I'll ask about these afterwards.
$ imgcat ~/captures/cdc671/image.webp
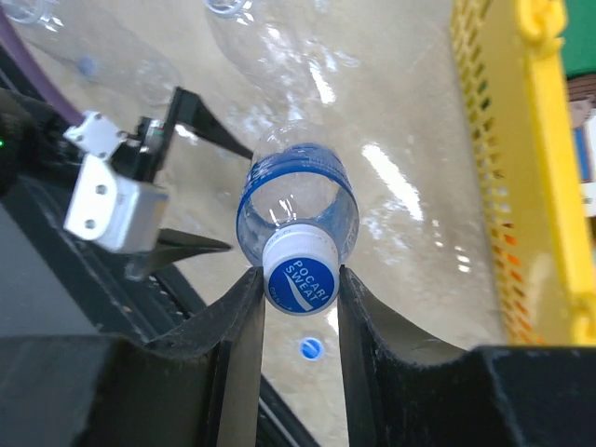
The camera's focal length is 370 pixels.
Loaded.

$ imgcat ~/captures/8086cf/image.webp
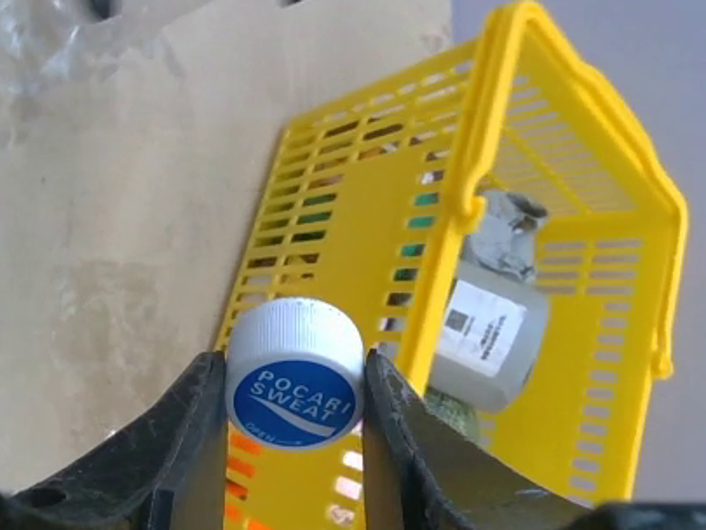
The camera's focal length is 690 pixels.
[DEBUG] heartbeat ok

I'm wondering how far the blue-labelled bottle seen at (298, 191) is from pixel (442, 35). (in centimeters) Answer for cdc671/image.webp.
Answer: 34.8cm.
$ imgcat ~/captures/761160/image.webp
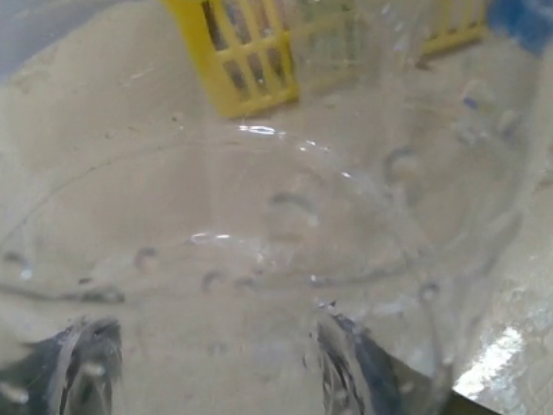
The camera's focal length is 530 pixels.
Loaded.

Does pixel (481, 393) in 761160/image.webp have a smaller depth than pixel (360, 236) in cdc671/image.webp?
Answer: Yep.
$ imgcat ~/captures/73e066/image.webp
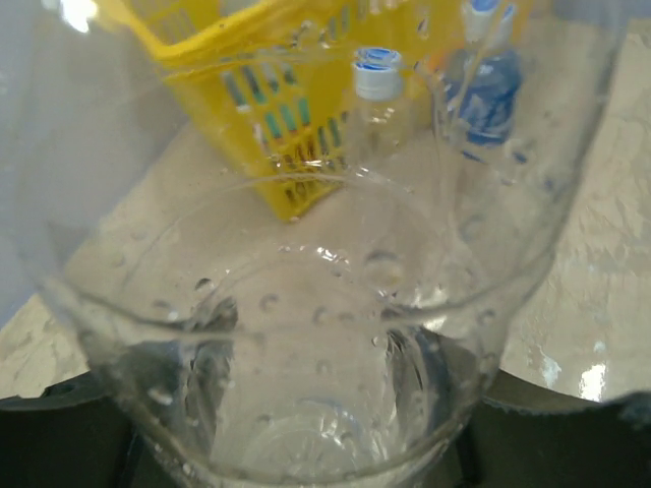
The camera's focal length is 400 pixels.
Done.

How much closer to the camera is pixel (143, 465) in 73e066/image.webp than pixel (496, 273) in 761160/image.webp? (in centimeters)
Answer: 22.2cm.
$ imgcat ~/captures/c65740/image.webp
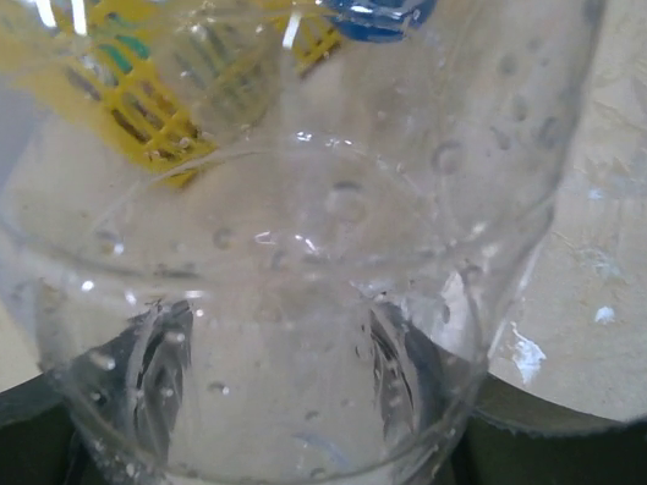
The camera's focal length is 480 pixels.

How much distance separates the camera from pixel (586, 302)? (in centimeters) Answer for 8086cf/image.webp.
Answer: 64.4cm.
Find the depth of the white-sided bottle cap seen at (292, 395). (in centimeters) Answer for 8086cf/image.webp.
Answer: 13.3cm.
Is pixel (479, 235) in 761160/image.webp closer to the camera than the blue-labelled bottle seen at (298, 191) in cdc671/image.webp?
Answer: Nope.
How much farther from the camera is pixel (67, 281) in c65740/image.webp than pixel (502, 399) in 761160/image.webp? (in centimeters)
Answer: 12.9cm.
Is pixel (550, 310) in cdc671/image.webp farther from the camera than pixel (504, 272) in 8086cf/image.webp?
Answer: Nope.
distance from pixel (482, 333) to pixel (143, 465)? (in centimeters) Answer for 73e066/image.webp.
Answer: 34.2cm.
